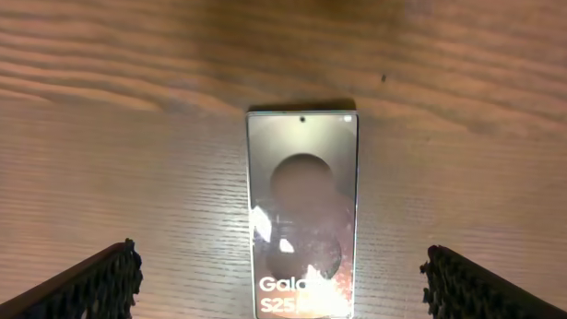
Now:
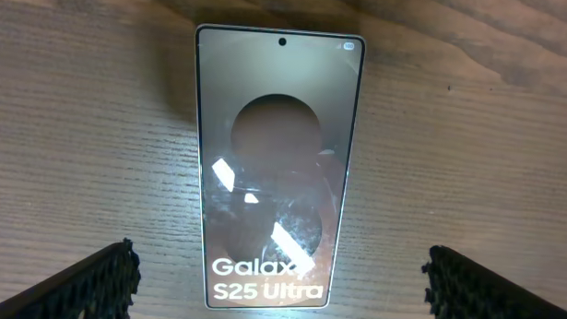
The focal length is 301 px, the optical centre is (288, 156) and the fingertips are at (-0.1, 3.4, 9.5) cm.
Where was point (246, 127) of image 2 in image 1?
[281, 177]
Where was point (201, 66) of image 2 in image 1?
[250, 139]
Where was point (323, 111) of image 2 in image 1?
[333, 162]
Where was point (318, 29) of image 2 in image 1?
[326, 108]
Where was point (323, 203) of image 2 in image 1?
[340, 231]
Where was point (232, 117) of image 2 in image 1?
[271, 171]
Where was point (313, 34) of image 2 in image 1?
[322, 112]
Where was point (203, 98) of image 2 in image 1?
[251, 159]
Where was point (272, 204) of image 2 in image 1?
[302, 233]
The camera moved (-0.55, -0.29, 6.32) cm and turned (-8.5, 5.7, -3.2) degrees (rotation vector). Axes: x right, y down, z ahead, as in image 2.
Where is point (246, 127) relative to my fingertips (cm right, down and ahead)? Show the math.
Same point in image 1: (281, 177)
Lens distortion: small
With the camera's turn undone = (281, 177) rotated by (8.5, -5.7, 3.2) degrees = (251, 131)
Shift in x = 251 − 246 = 5 px, too small to triangulate
Depth ≈ 14.7 cm
Right of the camera = (x − centre x) × depth ÷ focal length = (246 − 288) × 14.7 ÷ 301 = -2.1 cm
Down from the camera = (y − centre y) × depth ÷ focal length = (127 − 156) × 14.7 ÷ 301 = -1.4 cm
From the fingertips = (right, down, depth) − fingertips = (-2.1, -1.4, 14.7) − (-0.1, 3.4, 9.5) = (-2.0, -4.8, 5.2) cm
Between the fingers? no
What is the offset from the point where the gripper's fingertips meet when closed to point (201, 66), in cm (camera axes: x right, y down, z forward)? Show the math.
Same point in image 1: (250, 139)
Lens distortion: small
With the camera's turn undone = (250, 139) rotated by (8.5, -5.7, 3.2) degrees = (220, 90)
Shift in y = 90 − 66 = 24 px
Pixels from centre = 90 − 156 = -66 px
Depth = (focal length × move down − pixels from centre × move ahead) ÷ shift = (301 × (-0.29) − (-66) × 6.32) ÷ 24 = (-87.29 − (-417.12)) ÷ 24 = 329.83 ÷ 24 = 13.7 cm
Right of the camera = (x − centre x) × depth ÷ focal length = (201 − 288) × 13.7 ÷ 301 = -4.0 cm
Down from the camera = (y − centre y) × depth ÷ focal length = (66 − 156) × 13.7 ÷ 301 = -4.1 cm
From the fingertips = (right, down, depth) − fingertips = (-4.0, -4.1, 13.7) − (-0.1, 3.4, 9.5) = (-3.9, -7.5, 4.2) cm
Between the fingers? no
